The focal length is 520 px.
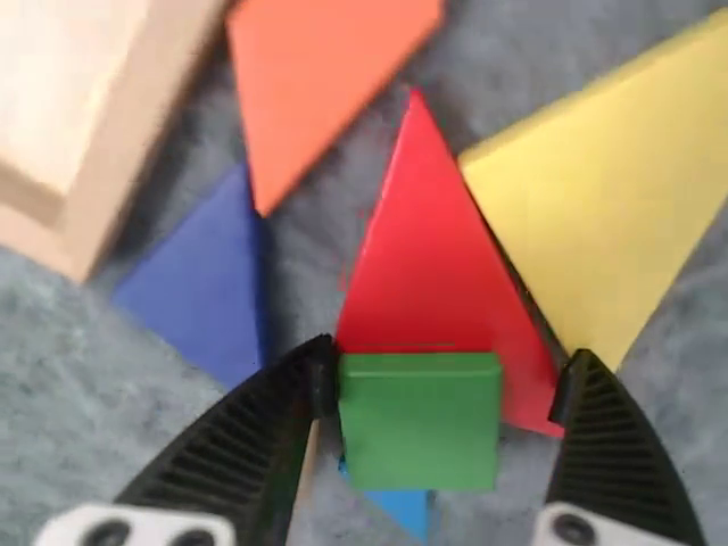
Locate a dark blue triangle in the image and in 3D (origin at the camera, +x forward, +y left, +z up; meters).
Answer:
(211, 296), at (0.111, 0.031, -0.006)

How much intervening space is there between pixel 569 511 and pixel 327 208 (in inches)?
2.66

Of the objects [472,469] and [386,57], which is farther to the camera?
[472,469]

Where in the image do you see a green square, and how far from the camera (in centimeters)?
(421, 420), 11.4 centimeters

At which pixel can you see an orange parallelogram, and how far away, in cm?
(320, 80), 8.6 cm

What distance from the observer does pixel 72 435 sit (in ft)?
0.475

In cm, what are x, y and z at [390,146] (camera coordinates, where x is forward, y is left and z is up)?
(9.9, -0.6, 2.3)

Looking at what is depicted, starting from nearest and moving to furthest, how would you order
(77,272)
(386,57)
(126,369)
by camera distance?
(386,57) → (77,272) → (126,369)

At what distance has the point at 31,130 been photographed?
98mm

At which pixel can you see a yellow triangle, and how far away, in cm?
(592,205), 9.9 cm

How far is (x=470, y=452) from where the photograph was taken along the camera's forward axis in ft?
0.385

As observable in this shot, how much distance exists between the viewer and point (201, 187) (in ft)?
0.348

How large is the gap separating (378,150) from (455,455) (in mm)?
71

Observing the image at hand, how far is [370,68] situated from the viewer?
0.084 m

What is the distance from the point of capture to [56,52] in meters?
0.091

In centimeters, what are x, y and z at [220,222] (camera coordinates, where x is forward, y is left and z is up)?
(10.2, 2.7, 0.9)

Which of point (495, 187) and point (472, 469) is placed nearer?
point (495, 187)

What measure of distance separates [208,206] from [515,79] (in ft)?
0.202

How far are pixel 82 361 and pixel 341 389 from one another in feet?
0.225

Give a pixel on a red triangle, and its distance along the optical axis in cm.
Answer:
(427,274), 10.8 cm

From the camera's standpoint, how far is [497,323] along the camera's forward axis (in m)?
0.112

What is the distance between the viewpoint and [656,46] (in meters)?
0.088
